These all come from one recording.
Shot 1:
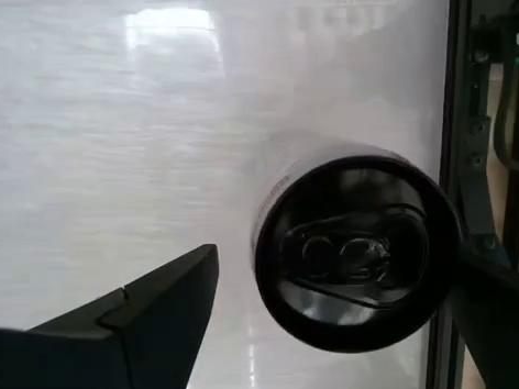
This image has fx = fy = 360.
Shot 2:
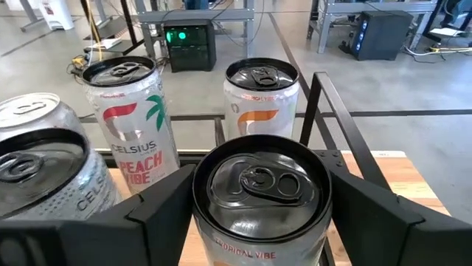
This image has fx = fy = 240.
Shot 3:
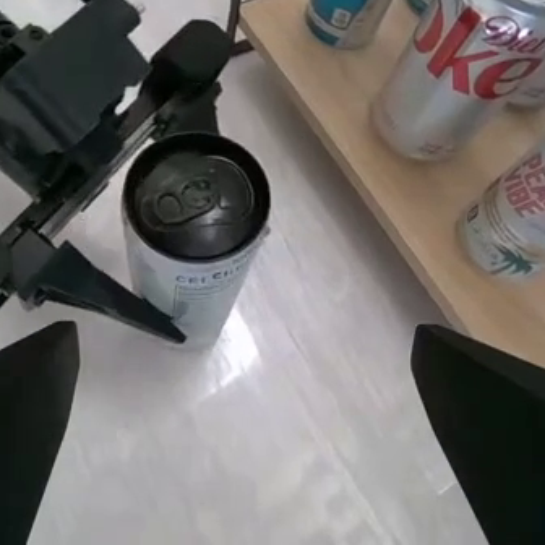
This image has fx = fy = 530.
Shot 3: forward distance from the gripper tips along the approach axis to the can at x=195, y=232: 0.08 m.
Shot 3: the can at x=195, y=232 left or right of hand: Left.
